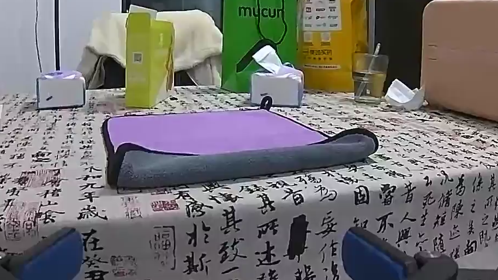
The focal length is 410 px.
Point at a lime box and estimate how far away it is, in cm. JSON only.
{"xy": [150, 59], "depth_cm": 75.8}
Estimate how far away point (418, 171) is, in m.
0.41
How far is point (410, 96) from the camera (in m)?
0.78
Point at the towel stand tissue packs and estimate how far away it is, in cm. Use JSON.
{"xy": [276, 86], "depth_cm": 79.4}
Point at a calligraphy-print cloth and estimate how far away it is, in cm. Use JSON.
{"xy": [270, 236], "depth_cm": 34.8}
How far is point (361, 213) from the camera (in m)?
0.37
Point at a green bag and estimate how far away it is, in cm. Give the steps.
Pixel: (259, 34)
Endpoints: (223, 36), (296, 37)
Size in pixels = sqrt((296 - 223)^2 + (37 - 36)^2) = 73 px
Actual size ≈ 18.6 cm
Distance from the camera = focal length * actual size / size in pixels = 410 * 18.6 / 73 = 104.5 cm
